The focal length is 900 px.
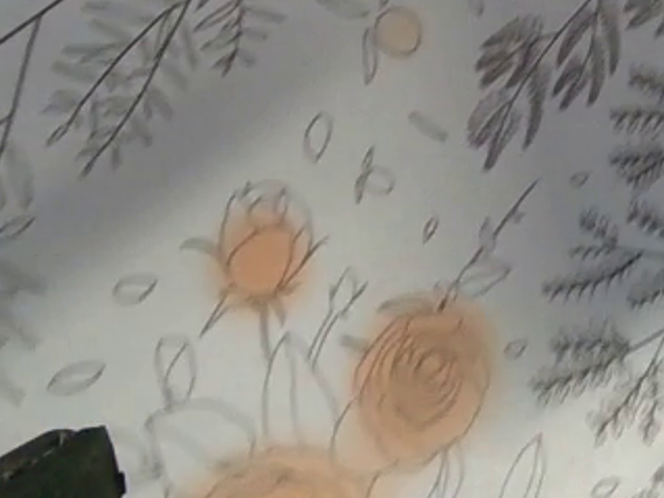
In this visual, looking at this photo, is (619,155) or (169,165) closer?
(169,165)

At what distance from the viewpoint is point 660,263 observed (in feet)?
0.62

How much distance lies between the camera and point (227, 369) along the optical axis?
0.523 ft

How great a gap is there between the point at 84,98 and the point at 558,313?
0.10 m

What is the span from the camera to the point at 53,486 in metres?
0.09

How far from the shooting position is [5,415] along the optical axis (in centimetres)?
14.9

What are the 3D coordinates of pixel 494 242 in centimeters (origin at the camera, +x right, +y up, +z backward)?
(3.2, 0.1, -17.6)

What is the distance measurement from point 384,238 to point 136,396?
0.159 ft

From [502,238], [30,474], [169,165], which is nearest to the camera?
[30,474]

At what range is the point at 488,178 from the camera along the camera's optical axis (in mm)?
175

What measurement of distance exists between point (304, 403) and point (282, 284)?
2.1cm

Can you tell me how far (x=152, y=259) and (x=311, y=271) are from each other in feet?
0.09

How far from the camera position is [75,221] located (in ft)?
0.49

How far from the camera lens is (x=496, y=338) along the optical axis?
17.6cm

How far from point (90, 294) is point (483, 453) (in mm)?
77

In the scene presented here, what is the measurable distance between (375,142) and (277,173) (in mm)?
19

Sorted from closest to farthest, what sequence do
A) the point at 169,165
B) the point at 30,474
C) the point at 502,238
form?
the point at 30,474 < the point at 169,165 < the point at 502,238

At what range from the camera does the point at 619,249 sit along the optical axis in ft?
0.61

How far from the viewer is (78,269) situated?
0.15m

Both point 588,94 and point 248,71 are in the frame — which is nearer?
point 248,71

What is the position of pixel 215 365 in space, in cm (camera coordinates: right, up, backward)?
(-1.8, -1.9, -15.9)

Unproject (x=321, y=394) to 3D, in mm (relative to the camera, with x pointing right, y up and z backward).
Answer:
(-1, -25, -165)

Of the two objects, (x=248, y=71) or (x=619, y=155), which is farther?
(x=619, y=155)
